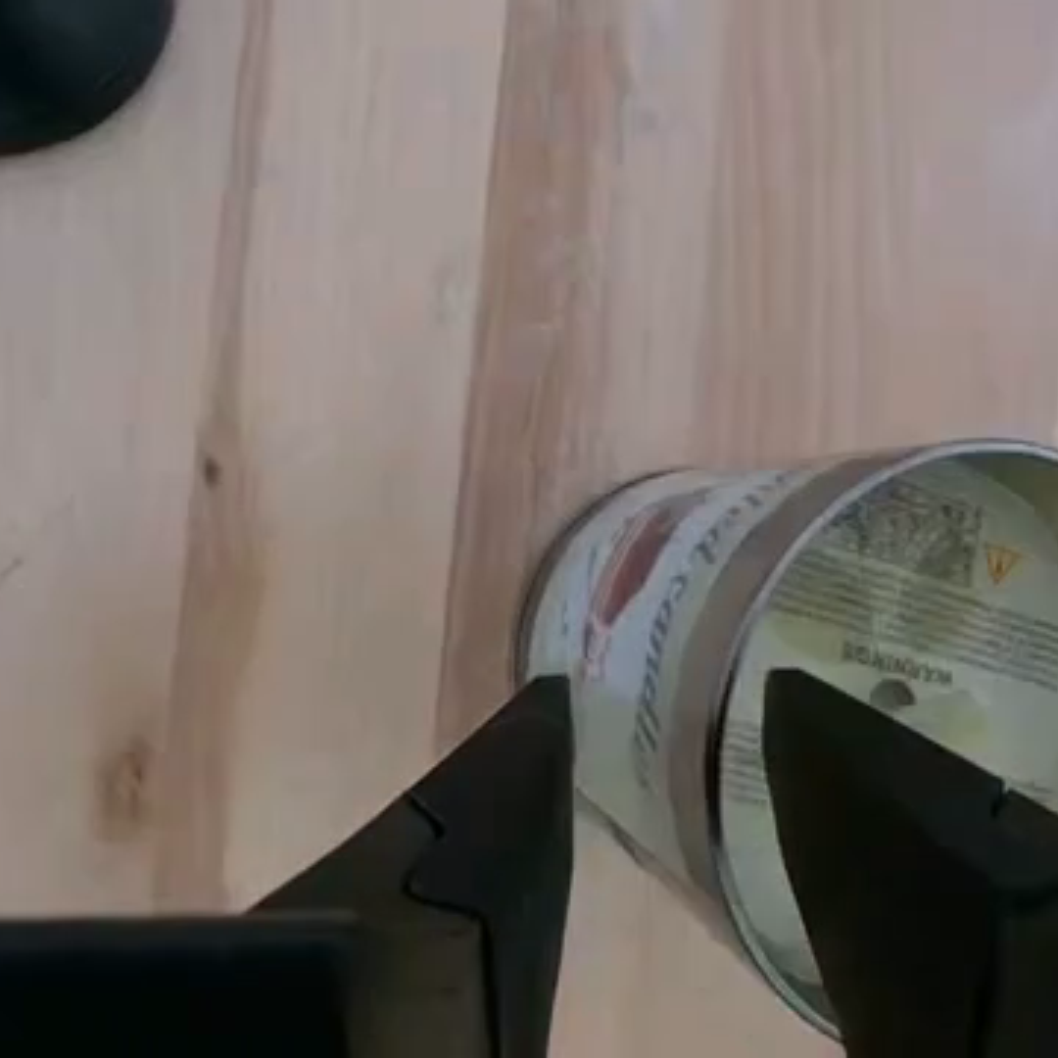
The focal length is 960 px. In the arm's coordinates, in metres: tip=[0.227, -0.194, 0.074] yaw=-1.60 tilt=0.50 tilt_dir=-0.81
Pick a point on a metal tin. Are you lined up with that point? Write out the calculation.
Metal tin: at (665, 571)
Going straight down, the gripper lands at: (466, 632)
Gap right in the image ~ 0.012 m
Gap up in the image ~ 0.014 m
Image right, in the arm's axes = (cos(yaw), sin(yaw)) = (cos(-1.60), sin(-1.60)) = (-0.029, -1.000)
Image up, in the arm's axes = (-sin(yaw), cos(yaw)) = (1.000, -0.029)
Move = gap right * image right + gap up * image up = 0.012 * (-0.029, -1.000) + 0.014 * (1.000, -0.029) = (0.014, -0.012) m
Goal = tip + move = (0.227, -0.194) + (0.014, -0.012) = (0.241, -0.206) m
Length of the move = sqrt(0.014**2 + (-0.012)**2) = 0.018 m
Lined up (within 0.02 m)? 0.018 < 0.02, so yes
